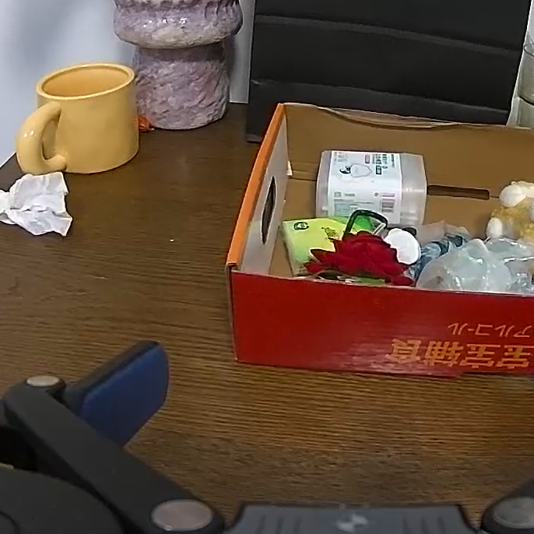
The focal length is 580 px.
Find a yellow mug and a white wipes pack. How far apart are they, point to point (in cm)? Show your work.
Yellow mug: at (86, 129), depth ≈ 46.9 cm
White wipes pack: at (370, 187), depth ≈ 43.5 cm
Difference across the image ≈ 25.2 cm
Depth difference = 46.9 − 43.5 = 3.4 cm
Distance = √(difference across the image² + depth difference²) = √(25.2² + 3.4²) = 25.4 cm
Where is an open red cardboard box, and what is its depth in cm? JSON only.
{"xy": [436, 343], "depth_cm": 31.2}
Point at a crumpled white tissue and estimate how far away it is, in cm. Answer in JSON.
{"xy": [12, 207], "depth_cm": 41.2}
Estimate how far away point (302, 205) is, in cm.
48.0
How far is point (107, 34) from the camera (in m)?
0.64
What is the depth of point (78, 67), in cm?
51.7
